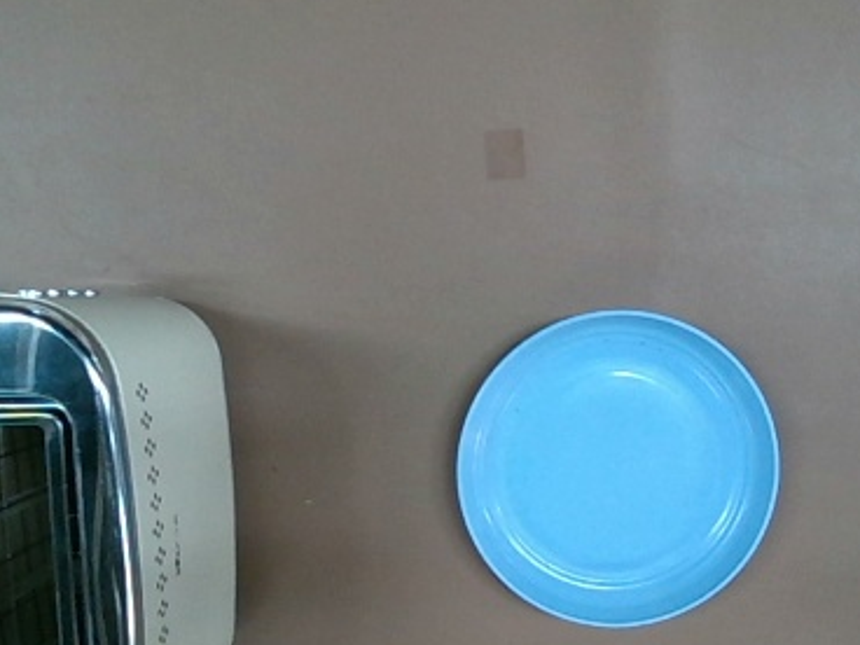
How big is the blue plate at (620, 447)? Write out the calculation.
Physical size ≈ 19.8 cm
Opposite edges: (459, 468), (777, 468)
Apparent size = 777 - 459 = 318 px
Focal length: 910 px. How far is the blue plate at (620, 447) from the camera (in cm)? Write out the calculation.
Distance from the camera = focal length · physical size / apparent size = 910 · 19.8 / 318 = 56.7 cm
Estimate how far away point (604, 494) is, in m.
0.574
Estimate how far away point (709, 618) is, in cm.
59.3
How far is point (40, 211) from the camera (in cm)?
55.5
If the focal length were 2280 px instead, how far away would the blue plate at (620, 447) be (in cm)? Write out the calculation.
Distance from the camera = focal length · physical size / apparent size = 2280 · 19.8 / 318 = 142.0 cm
